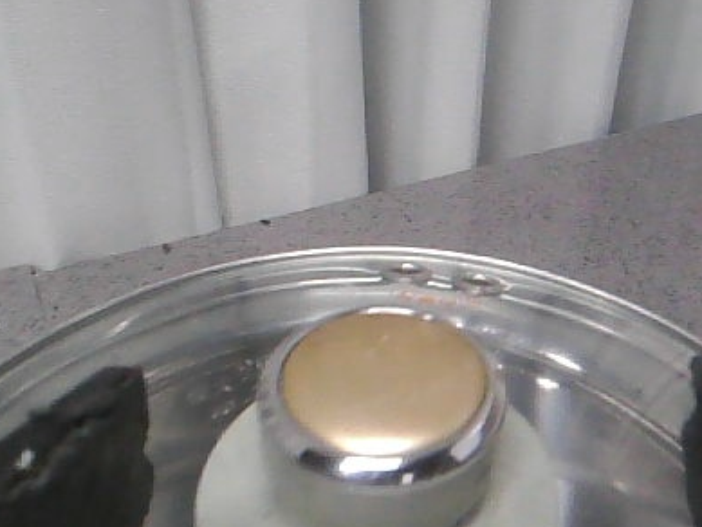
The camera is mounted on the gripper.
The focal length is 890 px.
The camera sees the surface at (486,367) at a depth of 0.166 m.
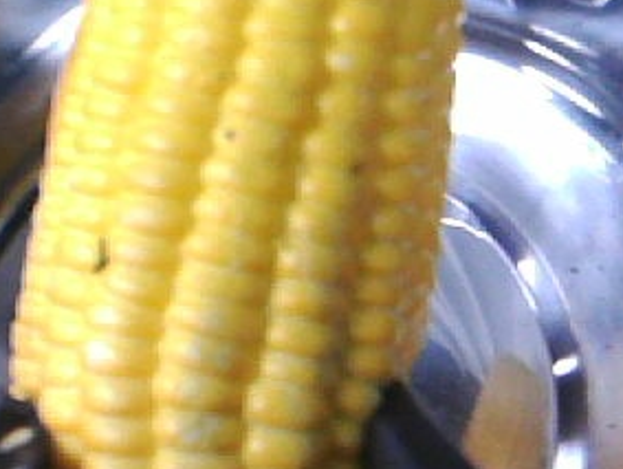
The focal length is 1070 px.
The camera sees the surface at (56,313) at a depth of 0.102 m.
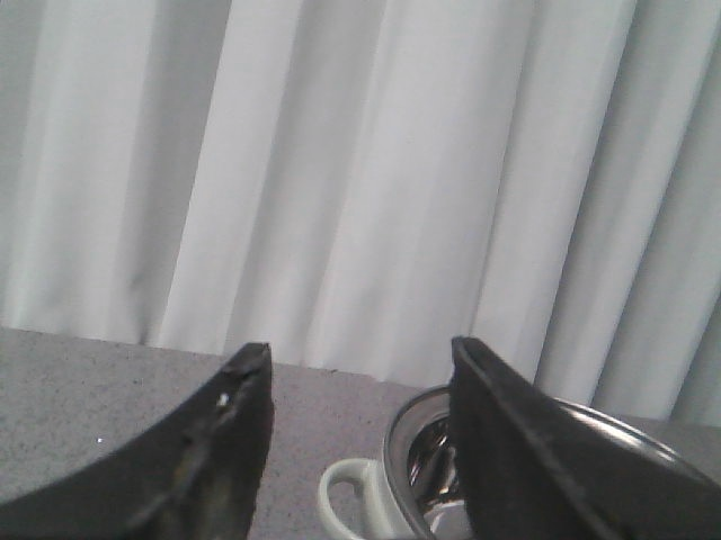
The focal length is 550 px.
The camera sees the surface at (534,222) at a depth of 0.684 m.
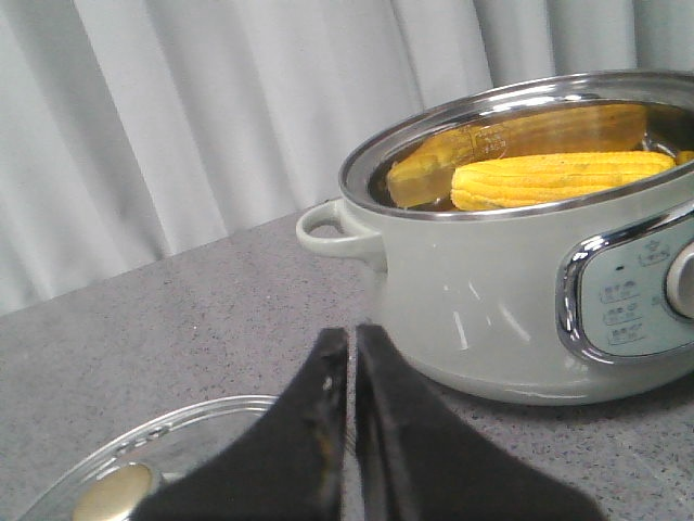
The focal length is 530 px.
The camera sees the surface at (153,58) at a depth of 0.616 m.
